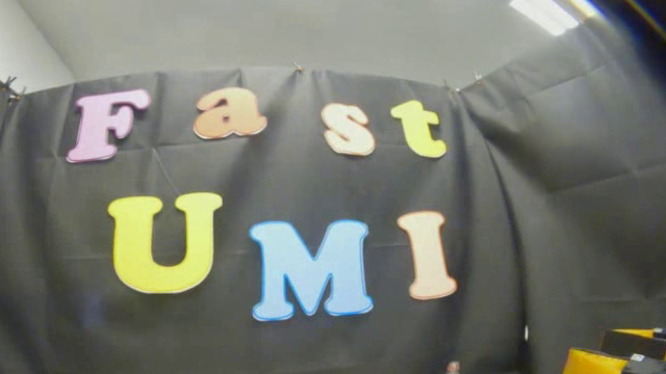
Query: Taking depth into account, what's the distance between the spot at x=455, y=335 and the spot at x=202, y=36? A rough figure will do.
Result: 274 cm
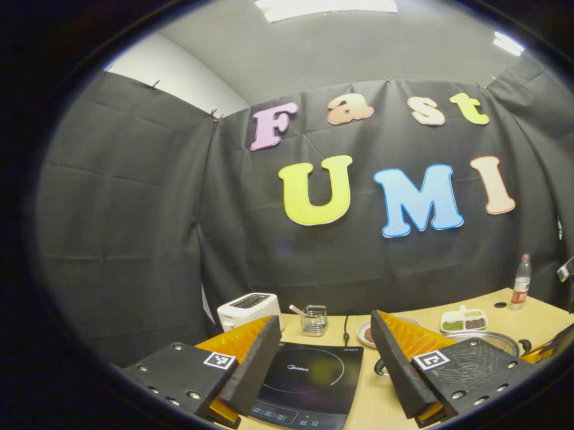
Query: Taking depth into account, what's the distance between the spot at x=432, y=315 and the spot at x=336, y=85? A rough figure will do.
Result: 157 cm
